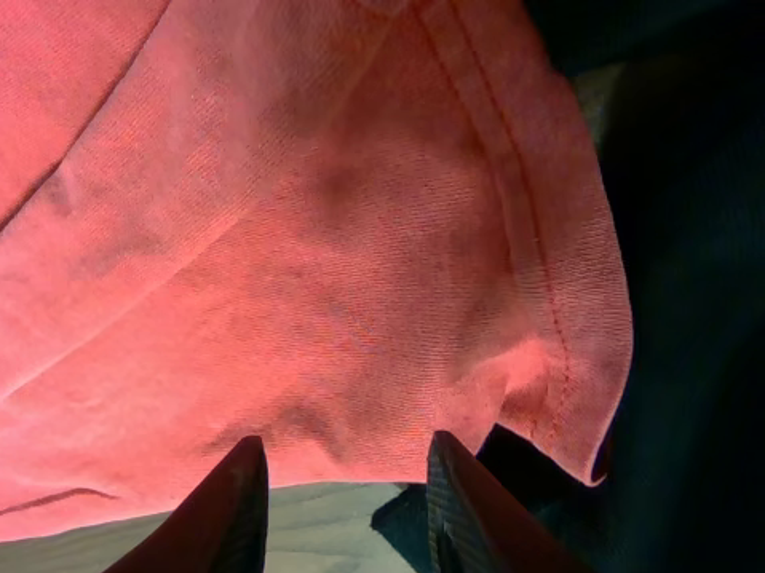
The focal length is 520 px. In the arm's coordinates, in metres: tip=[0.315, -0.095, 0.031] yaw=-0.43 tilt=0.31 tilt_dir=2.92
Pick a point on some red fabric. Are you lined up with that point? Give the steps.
Red fabric: pixel (301, 264)
Where the gripper would land: (393, 348)
Error right in the picture ≈ -0.025 m
Error up in the picture ≈ 0.019 m
Picture right, in the arm's axes = (cos(yaw), sin(yaw)) = (cos(-0.43), sin(-0.43)) = (0.909, -0.417)
Picture up, in the arm's axes = (-sin(yaw), cos(yaw)) = (0.417, 0.909)
Move = error right · picture right + error up · picture up = -0.025 · (0.909, -0.417) + 0.019 · (0.417, 0.909) = (-0.015, 0.028) m
Target = tip + move = (0.315, -0.095) + (-0.015, 0.028) = (0.300, -0.067) m
Distance to move = √((-0.015)² + 0.028²) = 0.032 m
Lined up (within 0.02 m)? 0.032 ≥ 0.02, so no
